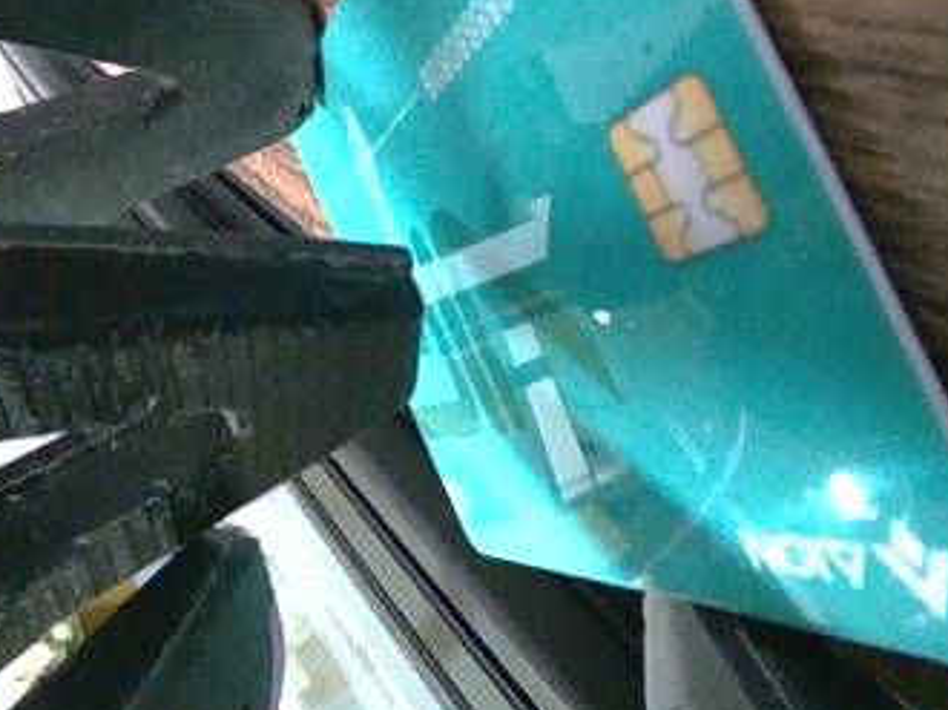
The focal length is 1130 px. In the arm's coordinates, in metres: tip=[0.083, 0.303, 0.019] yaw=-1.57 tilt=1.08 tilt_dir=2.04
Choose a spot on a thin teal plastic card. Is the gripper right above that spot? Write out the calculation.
Thin teal plastic card: pixel (679, 392)
Going straight down, the gripper lands at: (452, 603)
Offset right in the image ≈ 0.007 m
Offset up in the image ≈ 0.035 m
Image right, in the arm's axes = (cos(yaw), sin(yaw)) = (cos(-1.57), sin(-1.57)) = (0.001, -1.000)
Image up, in the arm's axes = (-sin(yaw), cos(yaw)) = (1.000, 0.001)
Move = offset right * image right + offset up * image up = 0.007 * (0.001, -1.000) + 0.035 * (1.000, 0.001) = (0.035, -0.007) m
New position = tip + move = (0.083, 0.303) + (0.035, -0.007) = (0.118, 0.296) m
Distance to move = sqrt(0.035^2 + (-0.007)^2) = 0.036 m
Lined up (within 0.02 m)? 0.036 >= 0.02, so no
